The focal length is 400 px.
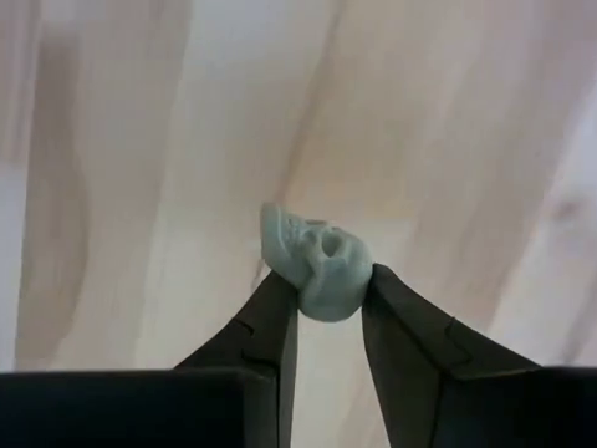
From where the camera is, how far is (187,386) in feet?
0.11

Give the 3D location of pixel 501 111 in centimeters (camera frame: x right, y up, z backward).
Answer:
(6.7, 3.7, -13.3)

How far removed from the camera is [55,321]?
0.487 ft

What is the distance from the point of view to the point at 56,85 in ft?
0.41

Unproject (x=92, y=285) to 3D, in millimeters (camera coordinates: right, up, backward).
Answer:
(-74, -22, -145)

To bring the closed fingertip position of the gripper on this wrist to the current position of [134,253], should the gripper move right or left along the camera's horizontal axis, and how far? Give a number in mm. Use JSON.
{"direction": "left", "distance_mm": 68}

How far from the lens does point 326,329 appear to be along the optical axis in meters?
0.15

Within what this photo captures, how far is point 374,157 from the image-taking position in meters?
0.14

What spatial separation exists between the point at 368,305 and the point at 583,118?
0.10 m

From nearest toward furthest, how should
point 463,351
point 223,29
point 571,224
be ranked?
point 463,351 < point 223,29 < point 571,224

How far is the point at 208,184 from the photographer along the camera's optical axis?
5.36 inches

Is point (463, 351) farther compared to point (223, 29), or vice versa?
point (223, 29)

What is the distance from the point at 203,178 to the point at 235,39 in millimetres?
45

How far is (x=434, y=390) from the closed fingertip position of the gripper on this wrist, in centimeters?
4.7

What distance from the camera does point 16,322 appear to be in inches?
5.82

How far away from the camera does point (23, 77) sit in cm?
12.4

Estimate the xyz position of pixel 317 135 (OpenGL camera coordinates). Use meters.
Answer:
(0.006, 0.029, -0.133)

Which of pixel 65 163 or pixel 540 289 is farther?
pixel 540 289

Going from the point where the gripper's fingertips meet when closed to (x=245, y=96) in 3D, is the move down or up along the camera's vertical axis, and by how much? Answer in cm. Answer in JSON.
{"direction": "up", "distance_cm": 5.9}

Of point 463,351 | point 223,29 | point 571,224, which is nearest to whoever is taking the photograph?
point 463,351

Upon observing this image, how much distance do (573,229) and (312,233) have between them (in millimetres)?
110

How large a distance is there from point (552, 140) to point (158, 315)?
0.15 m

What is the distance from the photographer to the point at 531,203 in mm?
143

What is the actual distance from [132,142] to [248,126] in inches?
1.49

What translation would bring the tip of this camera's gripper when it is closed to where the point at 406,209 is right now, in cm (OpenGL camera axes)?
(2.7, 2.3, -3.3)

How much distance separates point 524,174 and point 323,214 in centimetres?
7.1

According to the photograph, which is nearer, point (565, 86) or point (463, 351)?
point (463, 351)
